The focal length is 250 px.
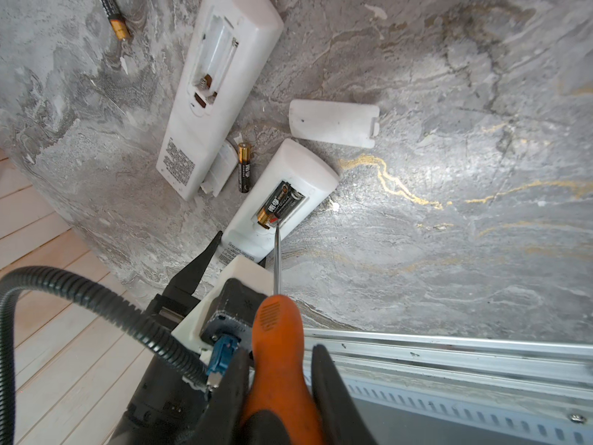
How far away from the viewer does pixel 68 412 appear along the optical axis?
520 millimetres

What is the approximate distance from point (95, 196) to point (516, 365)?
55.2 centimetres

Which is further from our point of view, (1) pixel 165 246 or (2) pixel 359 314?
(1) pixel 165 246

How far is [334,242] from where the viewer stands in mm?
226

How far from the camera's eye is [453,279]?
0.654ft

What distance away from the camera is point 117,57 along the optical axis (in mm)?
211

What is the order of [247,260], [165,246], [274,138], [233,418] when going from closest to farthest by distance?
[233,418] → [247,260] → [274,138] → [165,246]

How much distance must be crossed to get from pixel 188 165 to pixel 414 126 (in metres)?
0.182

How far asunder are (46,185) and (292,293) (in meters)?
0.526

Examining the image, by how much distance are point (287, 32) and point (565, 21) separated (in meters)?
0.127

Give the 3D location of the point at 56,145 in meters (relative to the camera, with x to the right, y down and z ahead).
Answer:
(-0.362, -0.109, 0.344)

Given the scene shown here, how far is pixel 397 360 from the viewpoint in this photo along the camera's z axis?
286mm

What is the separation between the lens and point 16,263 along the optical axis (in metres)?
0.492

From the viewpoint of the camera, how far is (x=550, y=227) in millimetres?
155

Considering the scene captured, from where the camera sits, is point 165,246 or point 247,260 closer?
point 247,260

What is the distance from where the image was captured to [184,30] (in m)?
0.175

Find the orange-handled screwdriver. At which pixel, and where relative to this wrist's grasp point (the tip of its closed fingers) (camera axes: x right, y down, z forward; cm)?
[279,347], offset (0.3, -1.1, -1.2)

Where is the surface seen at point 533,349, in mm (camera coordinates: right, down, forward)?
(180, 90, 206)
